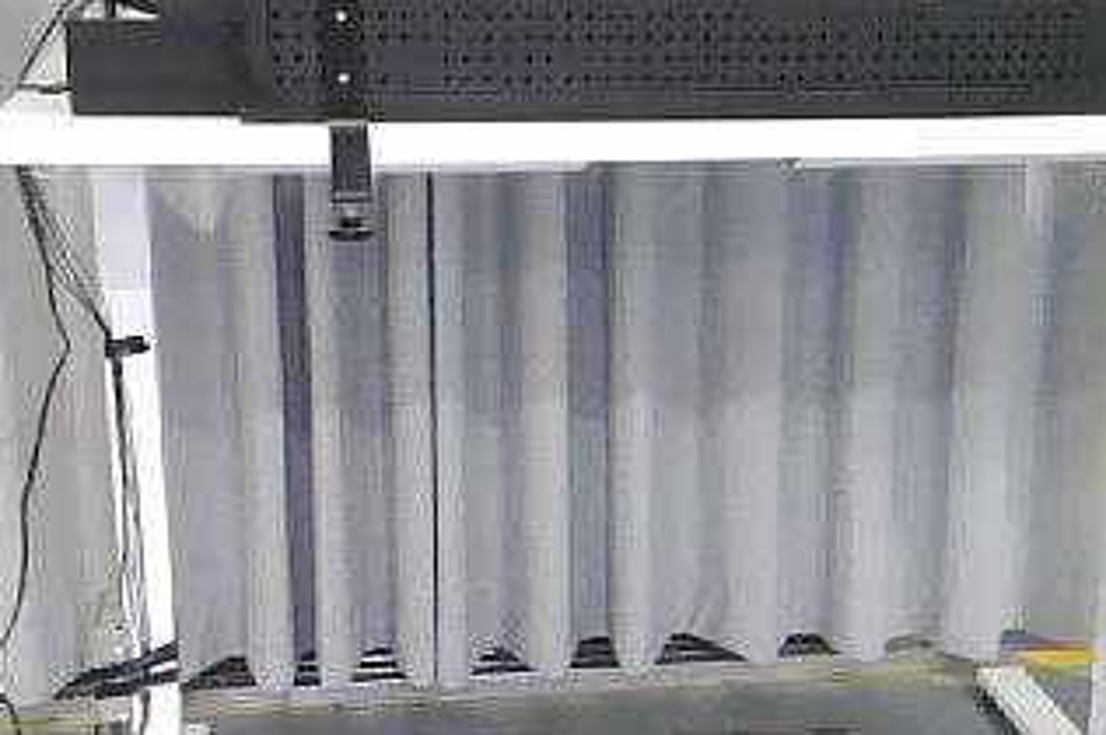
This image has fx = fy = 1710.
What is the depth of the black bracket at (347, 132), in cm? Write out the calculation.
Real size: about 17.6 cm
Edge pixels: (338, 0), (355, 238)
Apparent size = sqrt((355 - 338)^2 + (238 - 0)^2) = 239 px
Distance from the camera = focal length * real size / apparent size = 1710 * 17.6 / 239 = 125.9 cm
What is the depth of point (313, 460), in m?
2.083
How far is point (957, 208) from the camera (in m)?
2.168
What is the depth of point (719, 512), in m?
2.242
